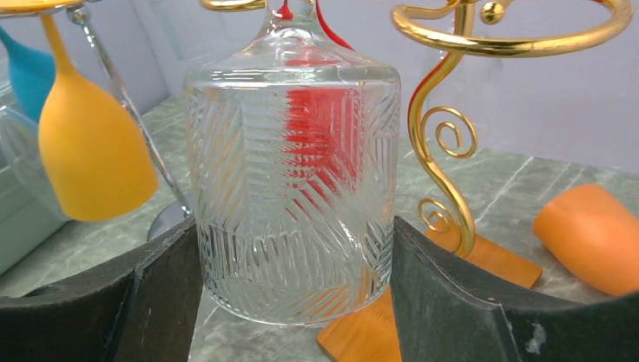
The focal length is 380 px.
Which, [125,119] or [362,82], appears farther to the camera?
[125,119]

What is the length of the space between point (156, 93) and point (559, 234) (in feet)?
2.876

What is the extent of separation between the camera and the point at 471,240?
29.0 cm

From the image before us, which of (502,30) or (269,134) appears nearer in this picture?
(269,134)

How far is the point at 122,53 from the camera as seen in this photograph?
81.3 centimetres

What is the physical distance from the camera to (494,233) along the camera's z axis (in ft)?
1.495

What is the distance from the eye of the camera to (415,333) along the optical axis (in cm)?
10.8

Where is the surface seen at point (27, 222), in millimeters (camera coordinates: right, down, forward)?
(-424, 60, 533)

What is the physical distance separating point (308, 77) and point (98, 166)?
0.261 meters

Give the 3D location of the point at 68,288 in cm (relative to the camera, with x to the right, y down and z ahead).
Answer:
(-5.2, 2.2, 7.6)

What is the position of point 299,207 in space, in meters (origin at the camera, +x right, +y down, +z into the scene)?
(-0.006, 0.007, 0.101)

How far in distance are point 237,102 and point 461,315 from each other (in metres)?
0.070

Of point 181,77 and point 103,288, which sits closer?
point 103,288

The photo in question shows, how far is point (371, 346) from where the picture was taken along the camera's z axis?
1.177 ft

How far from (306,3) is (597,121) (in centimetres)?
51.2

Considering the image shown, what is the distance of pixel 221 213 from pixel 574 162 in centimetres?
56.1

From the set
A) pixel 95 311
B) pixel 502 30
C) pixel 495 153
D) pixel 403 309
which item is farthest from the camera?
pixel 495 153

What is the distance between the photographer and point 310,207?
0.332 feet

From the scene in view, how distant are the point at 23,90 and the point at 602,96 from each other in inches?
25.98

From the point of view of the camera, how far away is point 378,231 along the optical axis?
0.375 ft

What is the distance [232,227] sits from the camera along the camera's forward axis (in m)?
0.105

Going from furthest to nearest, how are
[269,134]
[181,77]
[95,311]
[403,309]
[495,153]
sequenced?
[181,77], [495,153], [403,309], [269,134], [95,311]

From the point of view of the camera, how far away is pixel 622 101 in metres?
0.449
